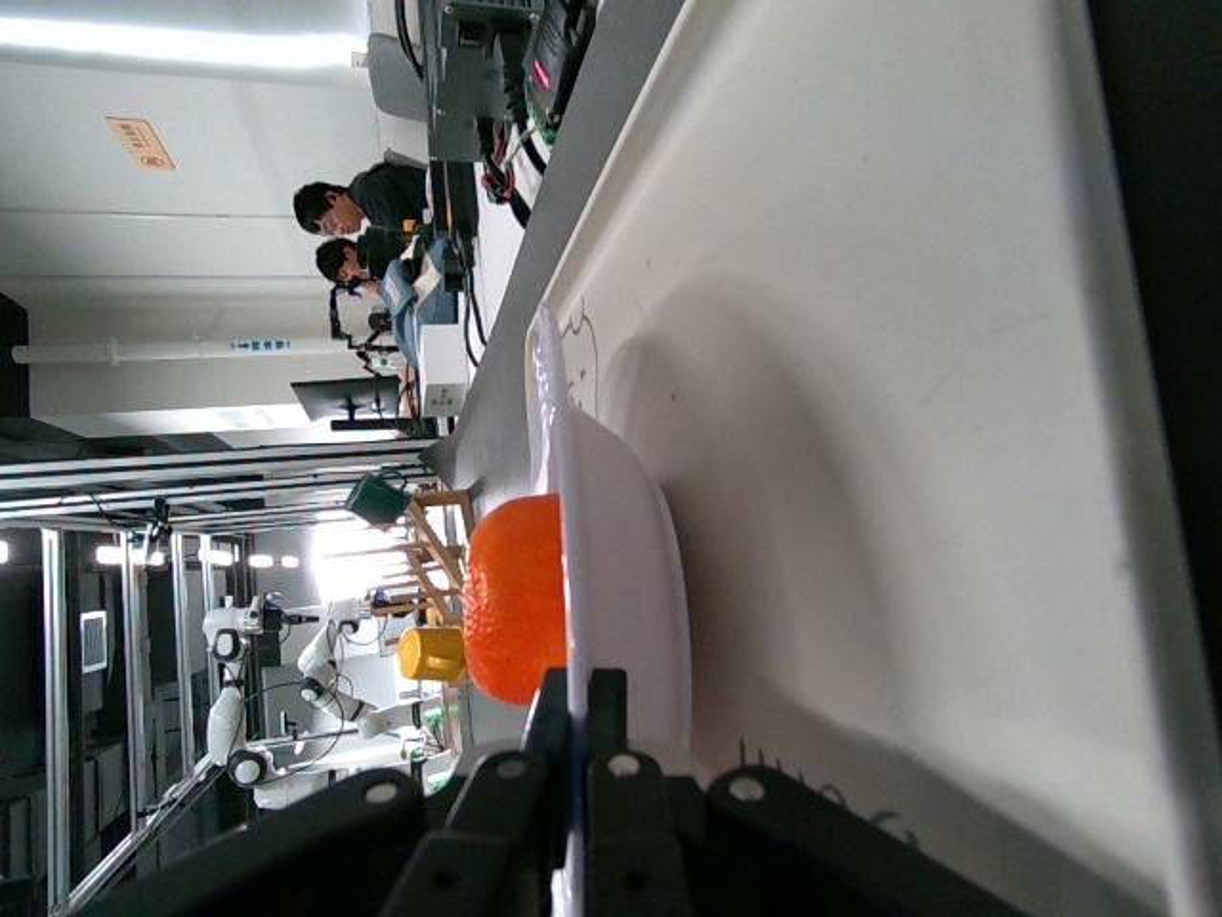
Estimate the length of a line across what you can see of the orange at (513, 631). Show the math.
Physical size ≈ 6.0 cm
Opposite edges: (509, 500), (516, 704)
Apparent size = sqrt((516 - 509)^2 + (704 - 500)^2) = 204 px
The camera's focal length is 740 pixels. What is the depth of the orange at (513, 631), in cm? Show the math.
Distance from the camera = focal length * physical size / apparent size = 740 * 6.0 / 204 = 21.8 cm
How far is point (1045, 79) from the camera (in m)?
0.085
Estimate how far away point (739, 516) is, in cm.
19.0
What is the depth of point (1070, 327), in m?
0.090
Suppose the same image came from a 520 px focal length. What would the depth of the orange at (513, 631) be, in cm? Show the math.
Distance from the camera = focal length * physical size / apparent size = 520 * 6.0 / 204 = 15.3 cm
